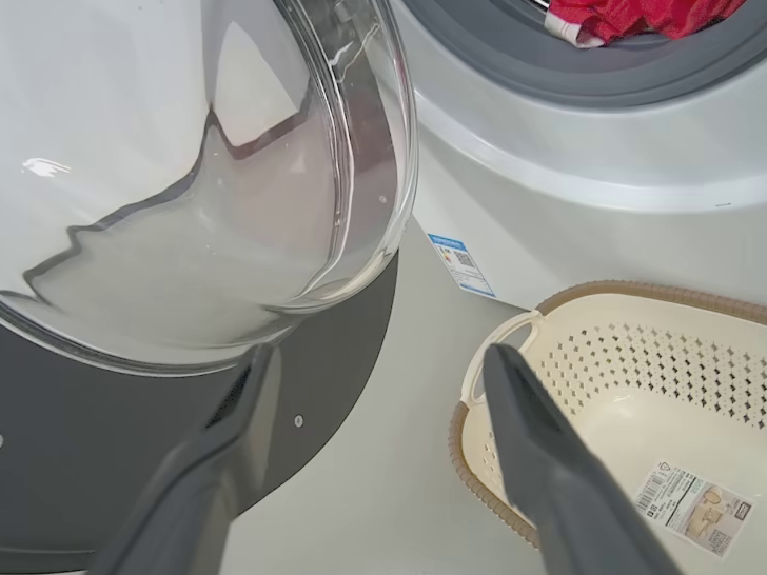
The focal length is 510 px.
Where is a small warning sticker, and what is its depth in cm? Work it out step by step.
Position in the image: (683, 503)
Edge pixels: (677, 535), (706, 481)
Apparent size = √((706 - 677)² + (535 - 481)²) = 61 px
Physical size ≈ 5.6 cm
Depth = focal length · physical size / apparent size = 510 · 5.6 / 61 = 46.8 cm
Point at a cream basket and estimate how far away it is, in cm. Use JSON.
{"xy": [701, 382], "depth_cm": 47.4}
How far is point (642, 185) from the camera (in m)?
0.39
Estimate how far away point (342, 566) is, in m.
0.59
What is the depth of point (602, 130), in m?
0.38
